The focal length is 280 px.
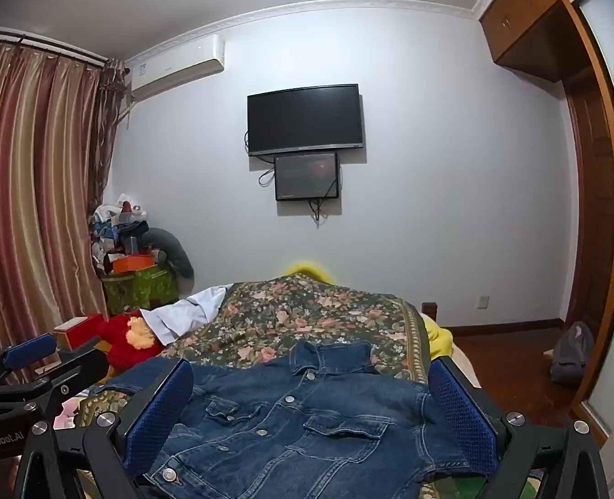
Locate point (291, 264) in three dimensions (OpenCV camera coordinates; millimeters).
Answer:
(-103, 104, 1915)

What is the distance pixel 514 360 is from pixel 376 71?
7.005 feet

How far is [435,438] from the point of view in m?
0.30

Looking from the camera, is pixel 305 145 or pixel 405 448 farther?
pixel 305 145

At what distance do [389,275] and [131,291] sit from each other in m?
1.76

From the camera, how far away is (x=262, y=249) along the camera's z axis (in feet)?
6.33

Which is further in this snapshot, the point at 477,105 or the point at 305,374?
the point at 477,105

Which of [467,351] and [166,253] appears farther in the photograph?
[166,253]

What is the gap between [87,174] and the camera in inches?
66.53

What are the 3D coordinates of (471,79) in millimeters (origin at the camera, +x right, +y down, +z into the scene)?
(1165, -1258, 1483)

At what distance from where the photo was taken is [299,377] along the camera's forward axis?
0.57 m

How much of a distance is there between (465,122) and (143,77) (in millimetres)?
2507

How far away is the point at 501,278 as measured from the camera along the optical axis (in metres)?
1.68

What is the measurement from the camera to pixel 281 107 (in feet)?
5.53

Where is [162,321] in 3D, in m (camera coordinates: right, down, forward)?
(-0.515, 0.246, 0.877)

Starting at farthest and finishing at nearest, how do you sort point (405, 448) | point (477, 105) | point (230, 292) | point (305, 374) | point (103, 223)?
1. point (103, 223)
2. point (477, 105)
3. point (230, 292)
4. point (305, 374)
5. point (405, 448)

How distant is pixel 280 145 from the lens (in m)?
1.72

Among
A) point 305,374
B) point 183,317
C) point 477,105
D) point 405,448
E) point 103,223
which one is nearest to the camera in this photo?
point 405,448

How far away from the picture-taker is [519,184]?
1543mm

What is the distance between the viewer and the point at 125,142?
1.98m

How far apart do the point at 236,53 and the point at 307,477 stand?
2.38 m

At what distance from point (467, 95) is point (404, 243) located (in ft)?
3.92

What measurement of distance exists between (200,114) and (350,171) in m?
1.21
